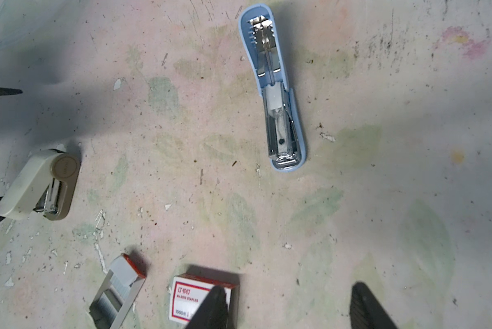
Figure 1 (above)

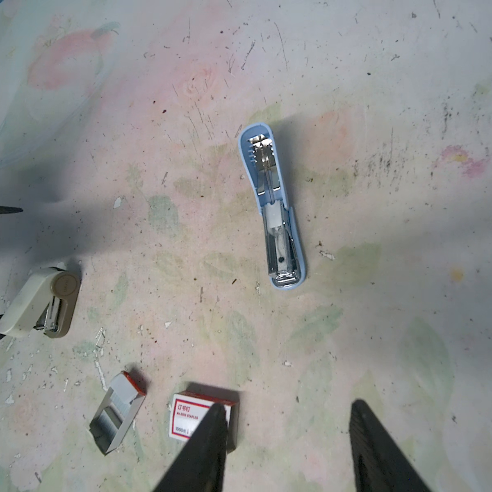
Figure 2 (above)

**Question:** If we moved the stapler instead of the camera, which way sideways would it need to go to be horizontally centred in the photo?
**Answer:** Right

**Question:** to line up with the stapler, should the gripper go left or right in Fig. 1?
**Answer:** Left

